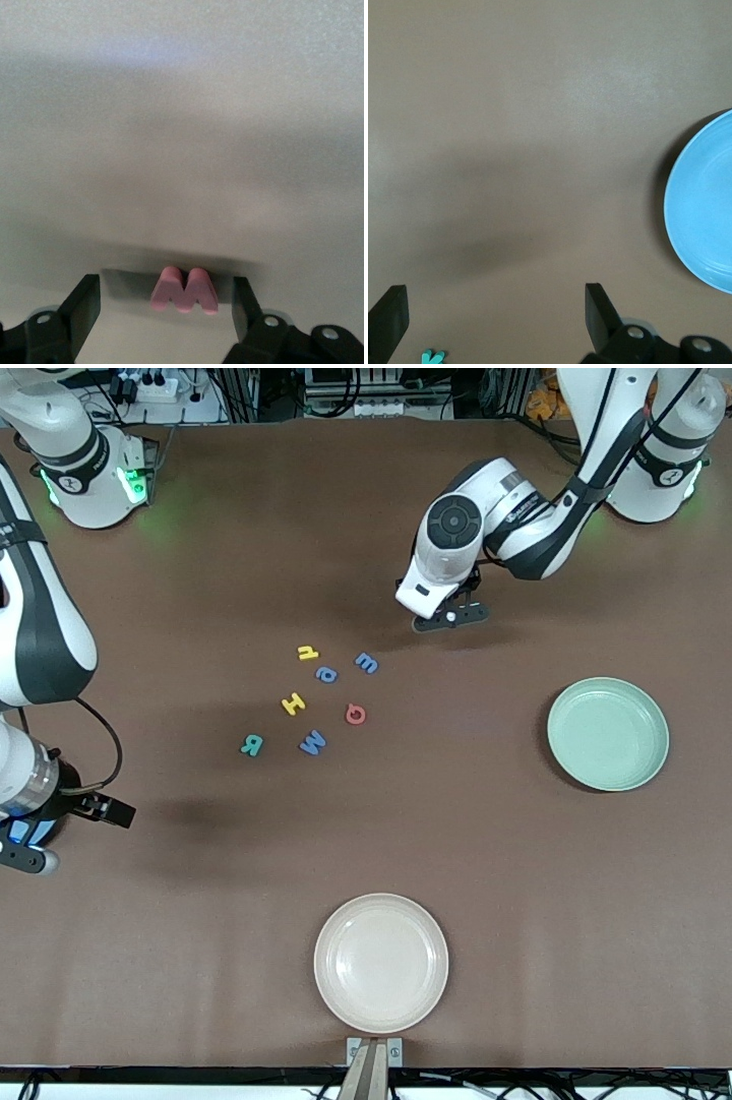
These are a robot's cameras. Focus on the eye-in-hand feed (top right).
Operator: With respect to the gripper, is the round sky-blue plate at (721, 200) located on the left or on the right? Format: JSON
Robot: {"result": "right"}
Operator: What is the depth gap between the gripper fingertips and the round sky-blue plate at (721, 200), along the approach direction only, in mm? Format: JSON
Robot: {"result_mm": 148}
